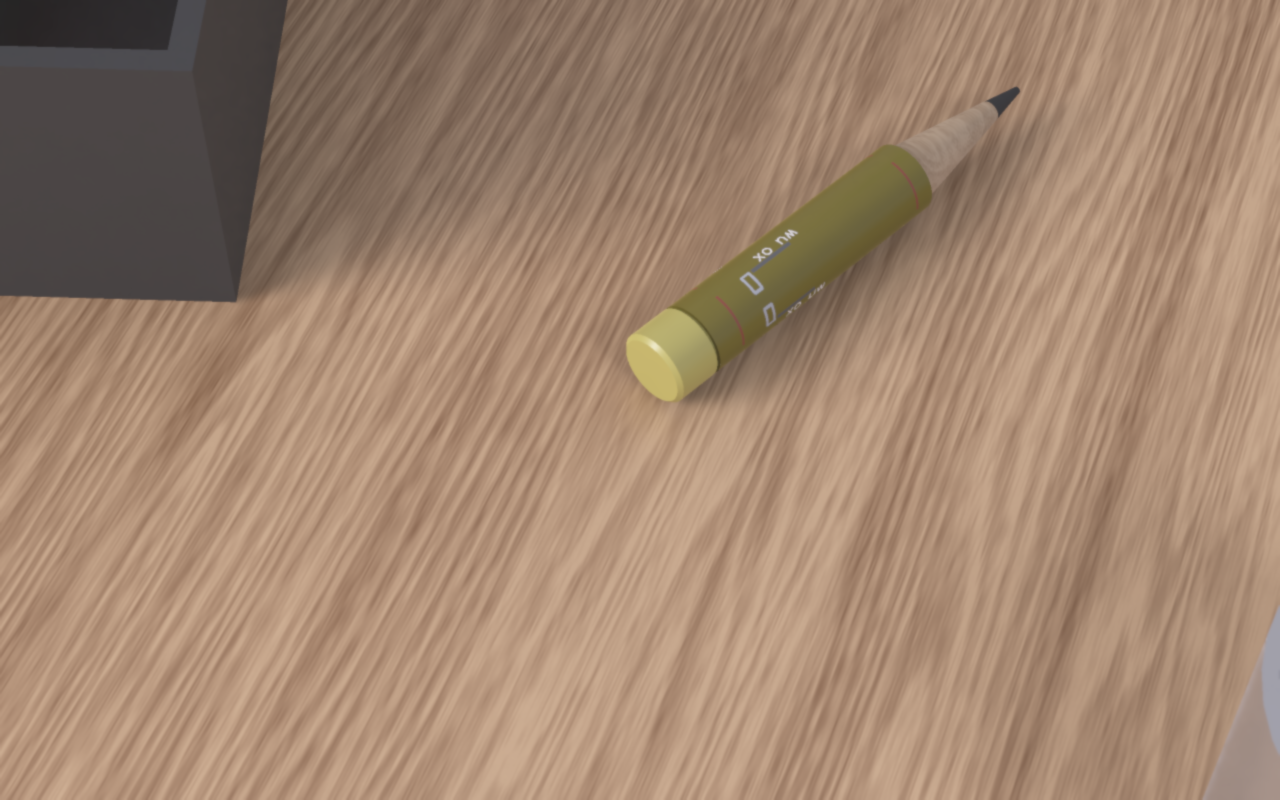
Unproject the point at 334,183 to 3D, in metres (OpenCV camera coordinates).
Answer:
(-0.074, -0.052, 0.591)

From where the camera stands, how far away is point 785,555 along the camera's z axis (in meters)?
0.526

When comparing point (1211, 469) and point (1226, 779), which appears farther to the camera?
point (1211, 469)

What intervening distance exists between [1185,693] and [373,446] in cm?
18.3

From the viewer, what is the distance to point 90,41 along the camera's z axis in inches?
24.26

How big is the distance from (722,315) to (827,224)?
0.119ft

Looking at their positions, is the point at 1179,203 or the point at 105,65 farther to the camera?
the point at 1179,203

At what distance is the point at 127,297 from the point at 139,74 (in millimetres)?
74

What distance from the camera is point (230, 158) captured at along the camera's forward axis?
21.87 inches

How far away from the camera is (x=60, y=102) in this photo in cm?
51.7

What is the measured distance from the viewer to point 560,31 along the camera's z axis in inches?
24.57

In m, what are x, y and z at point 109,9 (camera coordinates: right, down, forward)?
(-0.135, -0.100, 0.623)

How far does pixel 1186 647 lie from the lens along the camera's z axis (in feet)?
1.682

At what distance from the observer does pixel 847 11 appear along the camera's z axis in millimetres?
629

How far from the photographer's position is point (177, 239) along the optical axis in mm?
551

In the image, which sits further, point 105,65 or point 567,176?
point 567,176

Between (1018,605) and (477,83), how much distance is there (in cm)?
19.6
